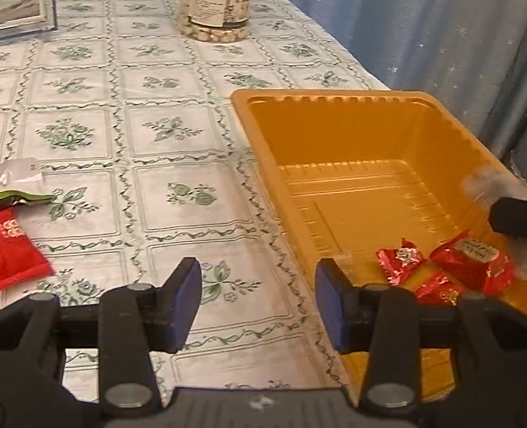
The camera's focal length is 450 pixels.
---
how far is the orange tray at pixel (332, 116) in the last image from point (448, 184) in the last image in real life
Approximately 12.6 centimeters

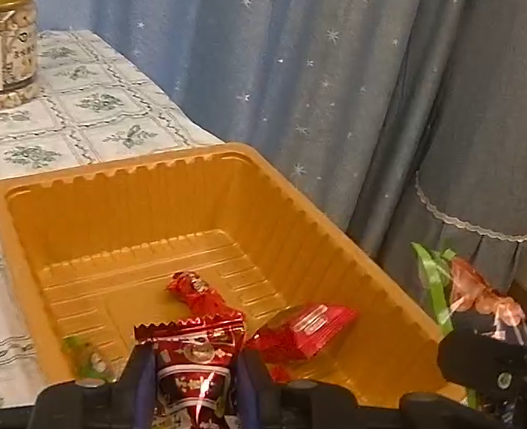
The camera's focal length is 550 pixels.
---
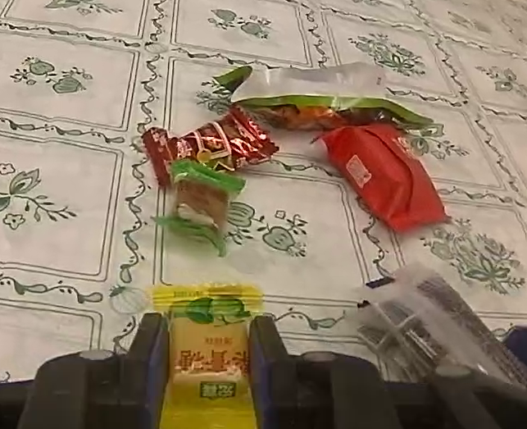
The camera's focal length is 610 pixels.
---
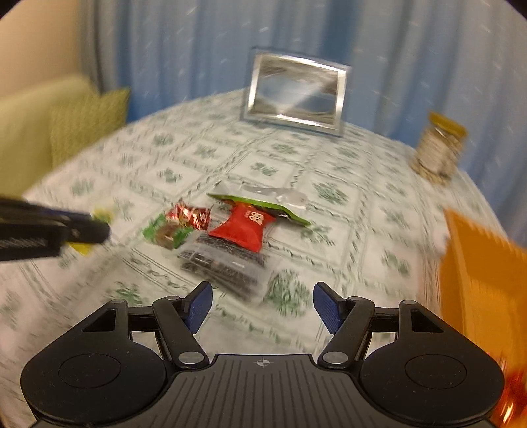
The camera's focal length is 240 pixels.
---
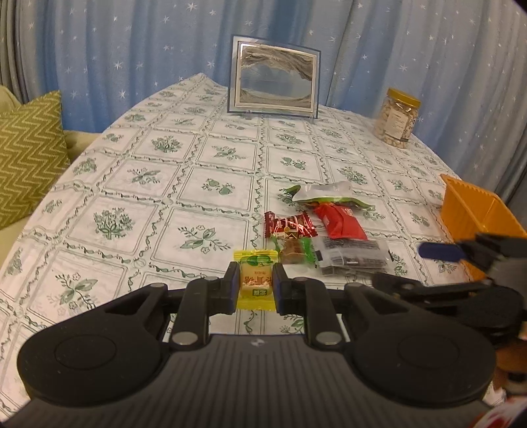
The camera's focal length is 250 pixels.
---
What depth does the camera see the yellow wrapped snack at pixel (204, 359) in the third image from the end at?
Approximately 14.3 centimeters

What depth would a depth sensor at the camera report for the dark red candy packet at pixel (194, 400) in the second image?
Approximately 14.2 centimeters

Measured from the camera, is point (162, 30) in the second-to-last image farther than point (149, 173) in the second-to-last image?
Yes

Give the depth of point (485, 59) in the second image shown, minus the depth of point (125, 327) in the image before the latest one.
110.4 centimeters

